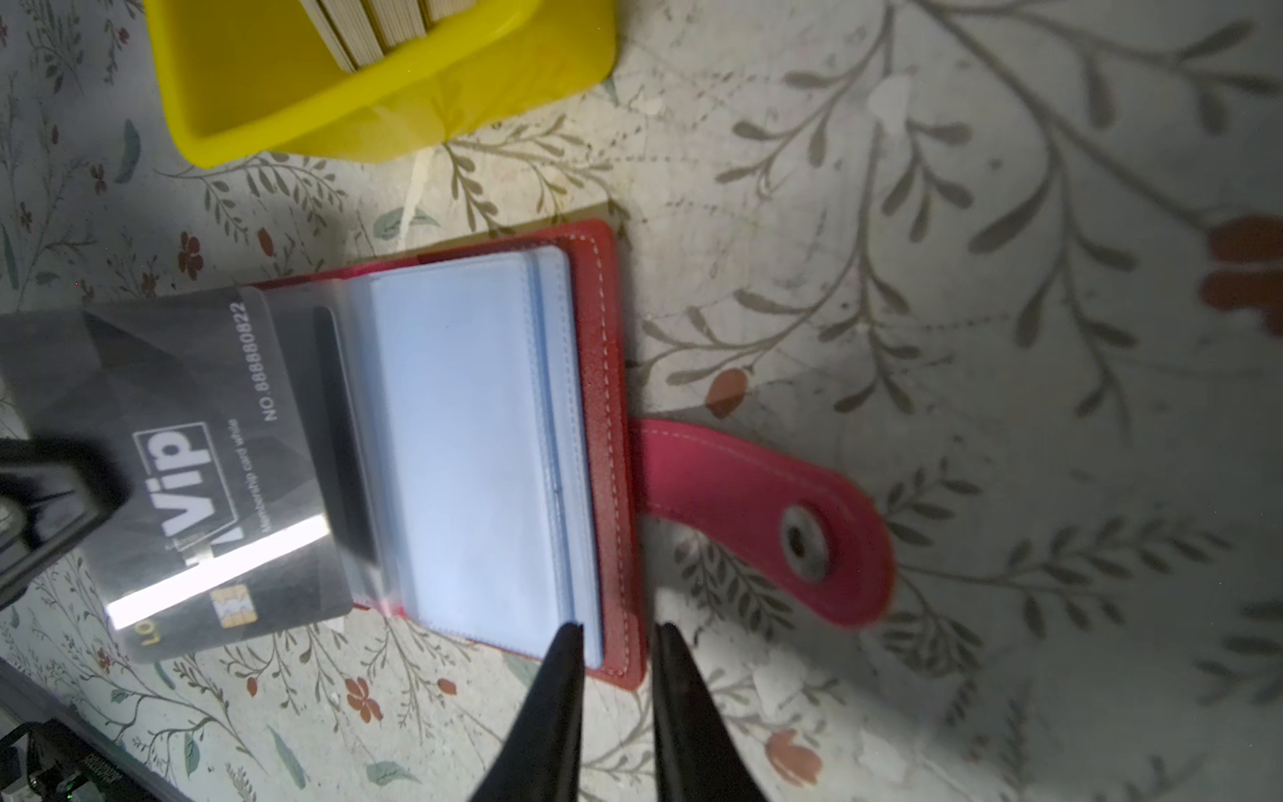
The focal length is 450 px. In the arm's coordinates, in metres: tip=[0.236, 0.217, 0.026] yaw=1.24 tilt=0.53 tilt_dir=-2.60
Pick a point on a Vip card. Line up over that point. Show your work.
Vip card: at (209, 472)
Where the gripper would land: (645, 619)
Error right in the picture ≈ -0.096 m
Error up in the picture ≈ 0.031 m
Picture right, in the arm's axes = (cos(yaw), sin(yaw)) = (cos(1.24), sin(1.24)) = (0.325, 0.946)
Picture up, in the arm's axes = (-sin(yaw), cos(yaw)) = (-0.946, 0.325)
Move = error right × picture right + error up × picture up = -0.096 × (0.325, 0.946) + 0.031 × (-0.946, 0.325) = (-0.061, -0.081) m
New position = tip + move = (0.236, 0.217) + (-0.061, -0.081) = (0.175, 0.136) m
Length of the move = √((-0.061)² + (-0.081)²) = 0.101 m
Already lined up (within 0.02 m)? 0.101 ≥ 0.02, so no
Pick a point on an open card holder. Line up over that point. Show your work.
Open card holder: at (605, 388)
Where the gripper would land: (645, 619)
Error right in the picture ≈ -0.008 m
Error up in the picture ≈ 0.051 m
Picture right, in the arm's axes = (cos(yaw), sin(yaw)) = (cos(1.24), sin(1.24)) = (0.325, 0.946)
Picture up, in the arm's axes = (-sin(yaw), cos(yaw)) = (-0.946, 0.325)
Move = error right × picture right + error up × picture up = -0.008 × (0.325, 0.946) + 0.051 × (-0.946, 0.325) = (-0.051, 0.009) m
New position = tip + move = (0.236, 0.217) + (-0.051, 0.009) = (0.185, 0.226) m
Length of the move = √((-0.051)² + 0.009²) = 0.052 m
Already lined up (within 0.02 m)? 0.052 ≥ 0.02, so no
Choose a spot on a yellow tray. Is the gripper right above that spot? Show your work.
Yellow tray: at (312, 118)
Where the gripper would land: (645, 619)
Error right in the picture ≈ -0.048 m
Error up in the picture ≈ 0.097 m
Picture right, in the arm's axes = (cos(yaw), sin(yaw)) = (cos(1.24), sin(1.24)) = (0.325, 0.946)
Picture up, in the arm's axes = (-sin(yaw), cos(yaw)) = (-0.946, 0.325)
Move = error right × picture right + error up × picture up = -0.048 × (0.325, 0.946) + 0.097 × (-0.946, 0.325) = (-0.107, -0.014) m
New position = tip + move = (0.236, 0.217) + (-0.107, -0.014) = (0.129, 0.203) m
Length of the move = √((-0.107)² + (-0.014)²) = 0.108 m
Lined up (within 0.02 m)? 0.108 ≥ 0.02, so no
